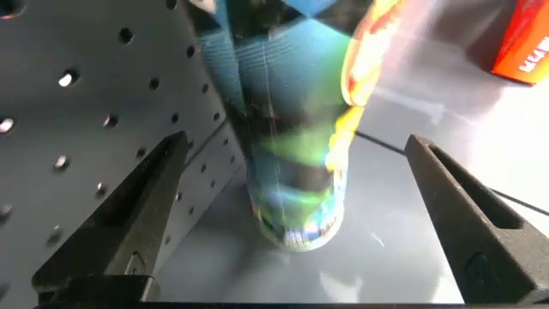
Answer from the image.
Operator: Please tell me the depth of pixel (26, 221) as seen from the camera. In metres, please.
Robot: Looks like 0.11 m.
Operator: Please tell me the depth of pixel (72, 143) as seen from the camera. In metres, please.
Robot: Looks like 0.11 m.
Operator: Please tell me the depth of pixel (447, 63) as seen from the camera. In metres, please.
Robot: Looks like 0.29 m.
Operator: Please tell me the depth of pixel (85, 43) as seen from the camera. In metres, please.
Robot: Looks like 0.10 m.
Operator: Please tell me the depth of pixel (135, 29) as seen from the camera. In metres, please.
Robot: Looks like 0.11 m.
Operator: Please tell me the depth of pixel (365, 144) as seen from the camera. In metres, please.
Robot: Looks like 0.24 m.
